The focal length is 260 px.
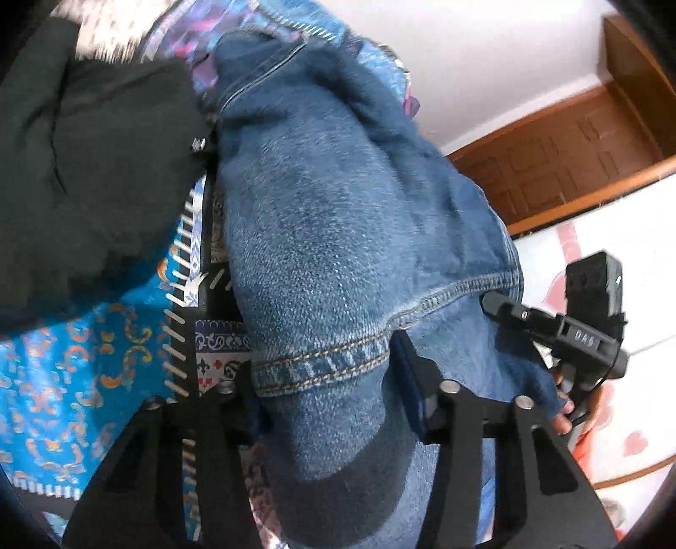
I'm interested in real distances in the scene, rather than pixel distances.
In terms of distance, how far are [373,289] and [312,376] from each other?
0.115 feet

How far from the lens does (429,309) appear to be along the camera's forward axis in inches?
4.94

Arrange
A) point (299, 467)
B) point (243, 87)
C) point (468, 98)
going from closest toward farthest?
point (299, 467)
point (243, 87)
point (468, 98)

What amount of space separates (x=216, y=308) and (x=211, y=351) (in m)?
0.022

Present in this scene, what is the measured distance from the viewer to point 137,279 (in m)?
0.100

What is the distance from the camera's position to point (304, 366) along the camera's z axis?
0.073 meters

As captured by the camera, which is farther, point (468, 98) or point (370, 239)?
point (468, 98)

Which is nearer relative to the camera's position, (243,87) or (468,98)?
(243,87)

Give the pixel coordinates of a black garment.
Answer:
(85,161)

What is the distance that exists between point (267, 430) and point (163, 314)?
0.077 metres

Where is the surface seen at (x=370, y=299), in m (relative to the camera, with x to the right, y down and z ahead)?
(0.011, 0.008, 0.085)

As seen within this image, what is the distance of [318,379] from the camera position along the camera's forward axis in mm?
73

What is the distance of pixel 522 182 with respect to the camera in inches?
56.83

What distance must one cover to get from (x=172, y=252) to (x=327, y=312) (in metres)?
0.095

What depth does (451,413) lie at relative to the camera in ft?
0.213

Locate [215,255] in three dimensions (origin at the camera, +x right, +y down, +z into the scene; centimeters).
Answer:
(-6.7, -1.0, 13.0)

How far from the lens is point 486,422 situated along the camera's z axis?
6.2cm

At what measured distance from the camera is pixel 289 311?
7.9cm
